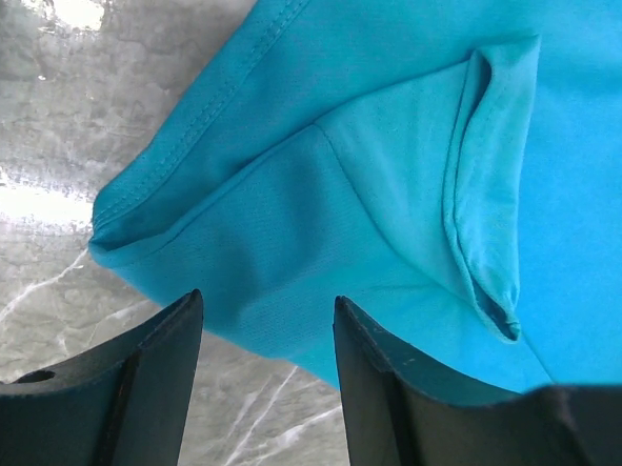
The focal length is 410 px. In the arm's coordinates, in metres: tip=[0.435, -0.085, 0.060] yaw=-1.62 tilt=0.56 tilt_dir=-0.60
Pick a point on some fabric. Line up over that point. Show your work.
Fabric: at (346, 155)
Spot straight below the gripper: (243, 260)
Offset right in the picture ≈ 0.047 m
Offset up in the picture ≈ 0.044 m
Picture right, in the arm's axes = (cos(yaw), sin(yaw)) = (cos(-1.62), sin(-1.62)) = (-0.049, -0.999)
Picture up, in the arm's axes = (-sin(yaw), cos(yaw)) = (0.999, -0.049)
Move = offset right · picture right + offset up · picture up = 0.047 · (-0.049, -0.999) + 0.044 · (0.999, -0.049) = (0.042, -0.049) m
Target = tip + move = (0.435, -0.085) + (0.042, -0.049) = (0.477, -0.134) m
Distance to move = √(0.042² + (-0.049)²) = 0.065 m
Lined up before the move (within 0.02 m)? 0.065 ≥ 0.02, so no
